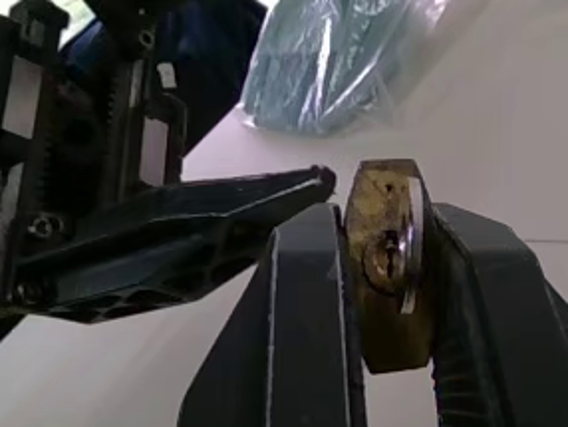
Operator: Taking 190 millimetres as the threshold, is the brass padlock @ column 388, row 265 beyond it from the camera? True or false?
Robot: False.
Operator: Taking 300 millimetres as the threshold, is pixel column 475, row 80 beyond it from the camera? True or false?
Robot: True.
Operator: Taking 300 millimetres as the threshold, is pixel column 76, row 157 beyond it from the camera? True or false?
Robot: False.
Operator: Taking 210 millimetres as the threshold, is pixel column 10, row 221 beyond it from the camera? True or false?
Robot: False.
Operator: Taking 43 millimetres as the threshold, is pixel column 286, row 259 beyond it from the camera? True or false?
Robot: True.
